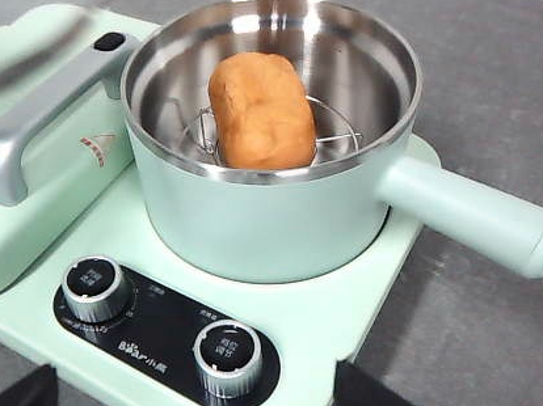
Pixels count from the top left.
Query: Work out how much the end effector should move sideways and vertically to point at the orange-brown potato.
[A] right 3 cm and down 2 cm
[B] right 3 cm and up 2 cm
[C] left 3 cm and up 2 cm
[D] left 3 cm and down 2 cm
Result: [B]
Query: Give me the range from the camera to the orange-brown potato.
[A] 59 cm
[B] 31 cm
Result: [B]
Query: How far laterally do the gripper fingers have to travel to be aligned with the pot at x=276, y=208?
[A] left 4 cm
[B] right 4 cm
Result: [B]
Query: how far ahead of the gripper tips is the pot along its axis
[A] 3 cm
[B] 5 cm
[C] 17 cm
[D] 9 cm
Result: [C]
